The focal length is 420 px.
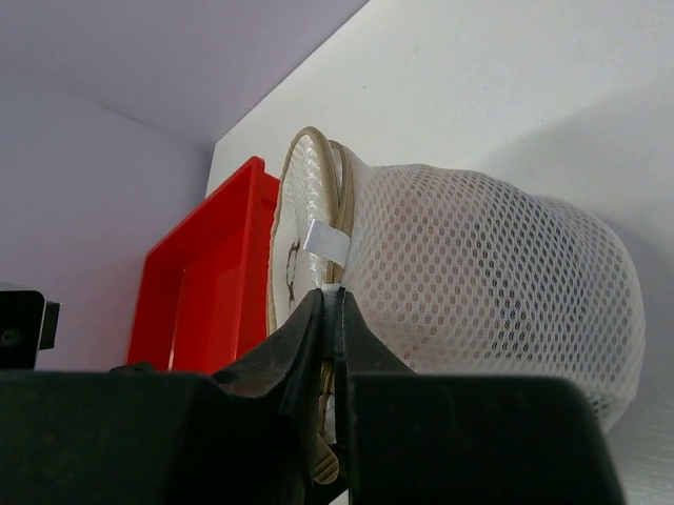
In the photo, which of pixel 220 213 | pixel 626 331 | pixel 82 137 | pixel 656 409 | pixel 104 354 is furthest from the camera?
pixel 82 137

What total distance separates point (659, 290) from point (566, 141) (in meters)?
0.12

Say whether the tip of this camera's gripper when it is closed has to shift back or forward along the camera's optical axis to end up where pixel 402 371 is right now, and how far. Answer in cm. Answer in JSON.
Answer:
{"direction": "back", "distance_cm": 7.1}

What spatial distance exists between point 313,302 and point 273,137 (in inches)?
23.40

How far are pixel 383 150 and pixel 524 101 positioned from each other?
157mm

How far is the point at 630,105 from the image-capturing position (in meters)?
0.26

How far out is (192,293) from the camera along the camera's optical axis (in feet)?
2.53

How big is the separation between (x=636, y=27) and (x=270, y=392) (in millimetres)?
338

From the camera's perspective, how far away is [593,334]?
176mm

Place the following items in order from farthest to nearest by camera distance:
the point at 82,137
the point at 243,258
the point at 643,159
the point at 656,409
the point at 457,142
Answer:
the point at 82,137 → the point at 243,258 → the point at 457,142 → the point at 643,159 → the point at 656,409

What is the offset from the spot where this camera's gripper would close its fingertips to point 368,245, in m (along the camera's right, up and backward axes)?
(0.014, 0.020, -0.006)

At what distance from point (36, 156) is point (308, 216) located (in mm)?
799

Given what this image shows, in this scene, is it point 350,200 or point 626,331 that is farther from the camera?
point 626,331

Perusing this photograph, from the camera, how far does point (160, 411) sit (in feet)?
0.10

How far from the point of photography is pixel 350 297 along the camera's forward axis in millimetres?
135

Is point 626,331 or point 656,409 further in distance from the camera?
point 656,409

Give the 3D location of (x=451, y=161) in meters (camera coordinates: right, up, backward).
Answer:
(0.093, 0.079, -0.366)

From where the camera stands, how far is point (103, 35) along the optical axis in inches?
25.51

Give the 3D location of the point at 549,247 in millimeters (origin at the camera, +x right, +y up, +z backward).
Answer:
(89, 1, -180)

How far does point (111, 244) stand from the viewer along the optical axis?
78.0cm

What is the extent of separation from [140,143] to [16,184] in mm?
237

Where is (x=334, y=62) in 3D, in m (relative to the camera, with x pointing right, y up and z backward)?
(-0.016, 0.267, -0.585)

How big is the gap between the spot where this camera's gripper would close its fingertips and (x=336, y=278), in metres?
0.009

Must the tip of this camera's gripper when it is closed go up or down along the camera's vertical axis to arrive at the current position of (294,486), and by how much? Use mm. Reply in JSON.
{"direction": "down", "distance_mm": 25}

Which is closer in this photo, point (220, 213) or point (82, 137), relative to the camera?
point (220, 213)

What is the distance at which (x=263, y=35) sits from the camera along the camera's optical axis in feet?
2.07

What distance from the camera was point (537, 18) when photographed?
335 millimetres
